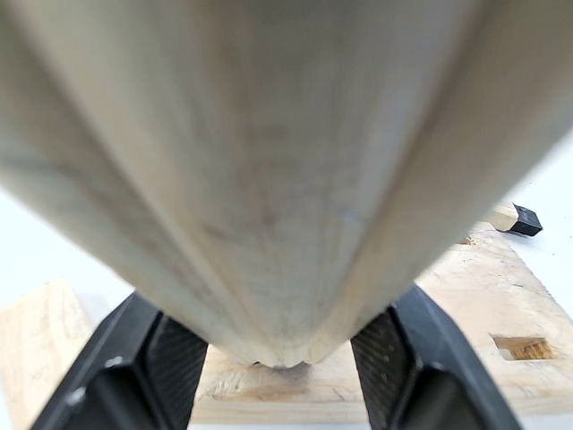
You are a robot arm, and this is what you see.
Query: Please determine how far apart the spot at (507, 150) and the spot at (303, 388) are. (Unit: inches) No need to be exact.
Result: 4 in.
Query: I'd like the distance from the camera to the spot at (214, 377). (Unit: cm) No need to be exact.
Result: 10 cm.
